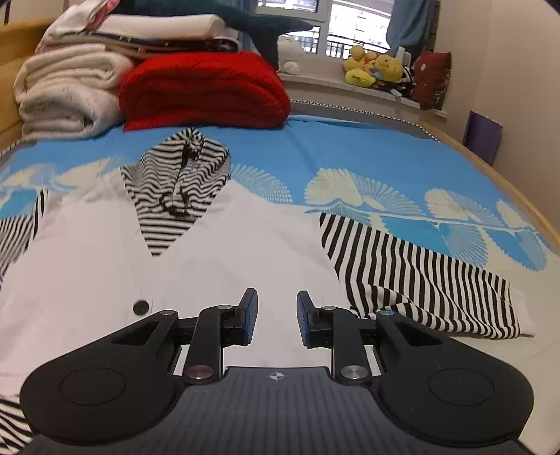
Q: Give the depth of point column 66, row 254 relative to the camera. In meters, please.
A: 0.299
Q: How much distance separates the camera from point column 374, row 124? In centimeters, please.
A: 105.5
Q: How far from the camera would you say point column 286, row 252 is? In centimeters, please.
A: 35.9
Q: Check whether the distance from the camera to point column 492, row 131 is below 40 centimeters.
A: no
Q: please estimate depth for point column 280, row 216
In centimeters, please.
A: 42.4
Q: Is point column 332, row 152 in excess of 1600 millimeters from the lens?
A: no
